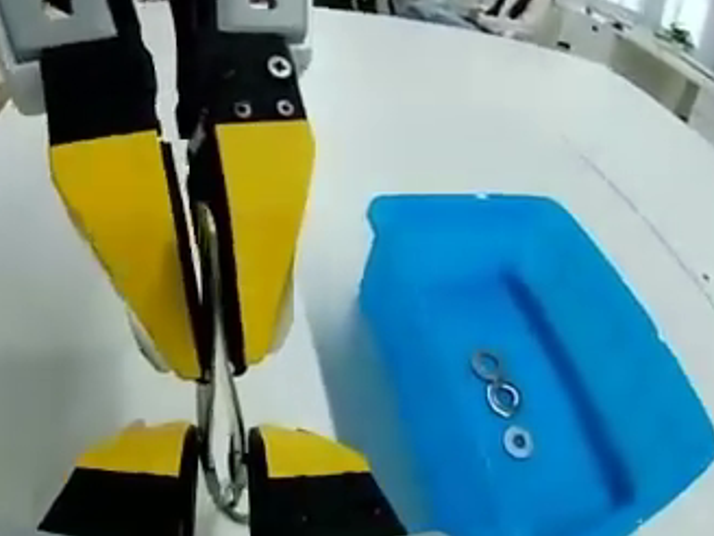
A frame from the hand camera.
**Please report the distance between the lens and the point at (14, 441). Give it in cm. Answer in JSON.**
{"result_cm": 12.9}

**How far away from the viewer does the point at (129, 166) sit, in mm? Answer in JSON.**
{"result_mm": 74}

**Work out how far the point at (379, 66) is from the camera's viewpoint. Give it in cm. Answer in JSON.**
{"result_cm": 51.5}

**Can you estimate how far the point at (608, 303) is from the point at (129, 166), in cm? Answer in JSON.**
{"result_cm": 22.0}

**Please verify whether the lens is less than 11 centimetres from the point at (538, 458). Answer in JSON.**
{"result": false}

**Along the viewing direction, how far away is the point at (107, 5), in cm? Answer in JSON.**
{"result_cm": 7.4}

